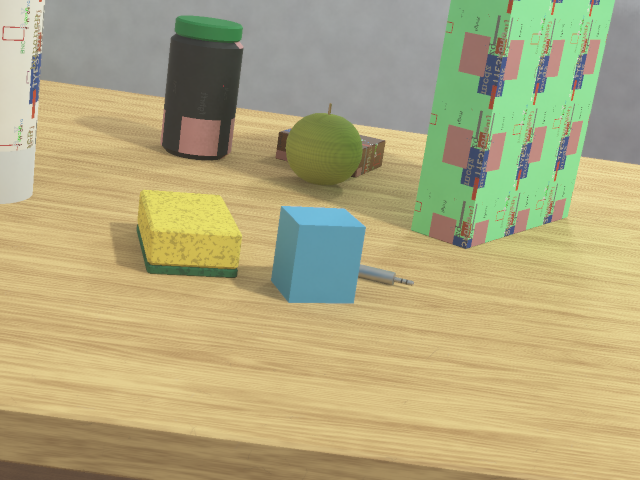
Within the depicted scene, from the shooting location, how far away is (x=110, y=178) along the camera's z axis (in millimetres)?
894

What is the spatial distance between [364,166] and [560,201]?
0.19 metres

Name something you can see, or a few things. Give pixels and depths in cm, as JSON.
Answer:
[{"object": "plug", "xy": [381, 276], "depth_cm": 73.0}, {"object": "jar", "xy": [202, 88], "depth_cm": 97.3}]

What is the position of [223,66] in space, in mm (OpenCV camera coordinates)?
(-88, -159, 973)

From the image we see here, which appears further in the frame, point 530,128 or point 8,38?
point 530,128

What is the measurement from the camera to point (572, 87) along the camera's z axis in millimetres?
912

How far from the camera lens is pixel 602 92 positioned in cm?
380.5

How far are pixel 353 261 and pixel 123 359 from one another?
0.18 meters

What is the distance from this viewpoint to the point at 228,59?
974 mm

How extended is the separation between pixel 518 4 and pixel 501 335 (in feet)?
0.88

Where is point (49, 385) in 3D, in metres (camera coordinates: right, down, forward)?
(-0.132, 0.071, 0.519)

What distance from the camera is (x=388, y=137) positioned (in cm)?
123.4

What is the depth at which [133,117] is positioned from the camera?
1140 mm

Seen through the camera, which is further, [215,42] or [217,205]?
[215,42]

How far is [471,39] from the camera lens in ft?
2.66

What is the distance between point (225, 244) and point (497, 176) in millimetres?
262

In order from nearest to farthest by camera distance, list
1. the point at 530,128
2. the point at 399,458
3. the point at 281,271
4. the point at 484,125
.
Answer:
1. the point at 399,458
2. the point at 281,271
3. the point at 484,125
4. the point at 530,128

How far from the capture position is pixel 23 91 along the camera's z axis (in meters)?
0.77
